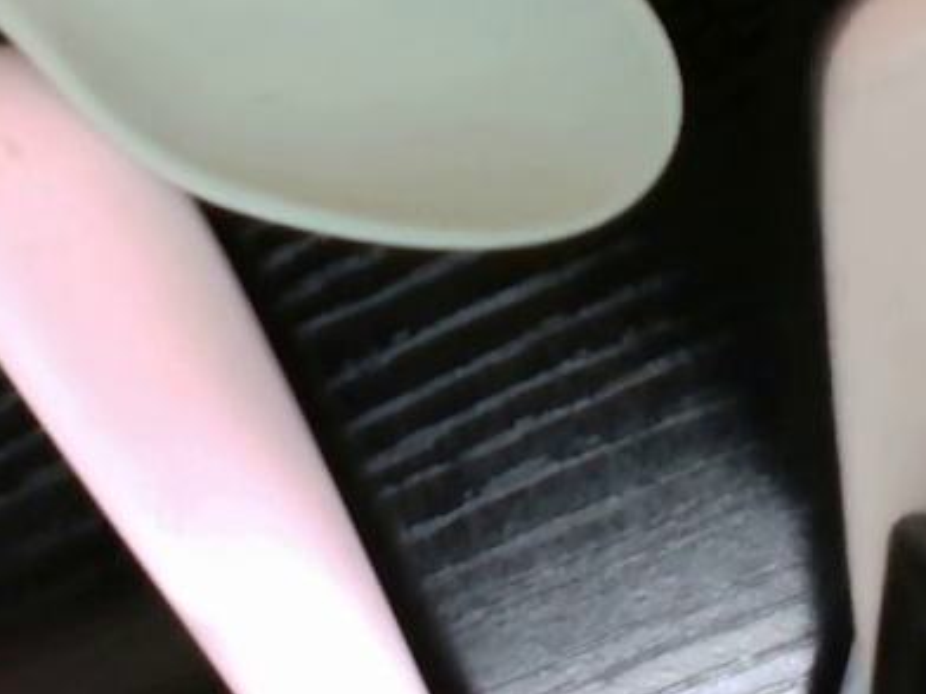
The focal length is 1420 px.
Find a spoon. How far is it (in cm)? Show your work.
Position in the image: (90, 279)
Edges: (107, 511), (287, 386)
Apparent size = √((287 - 107)² + (511 - 386)²) = 219 px
Actual size ≈ 1.9 cm
Depth = focal length · actual size / apparent size = 1420 · 1.9 / 219 = 12.3 cm
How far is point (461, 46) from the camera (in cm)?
11.6
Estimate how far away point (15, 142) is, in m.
0.12
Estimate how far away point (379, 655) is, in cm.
12.9
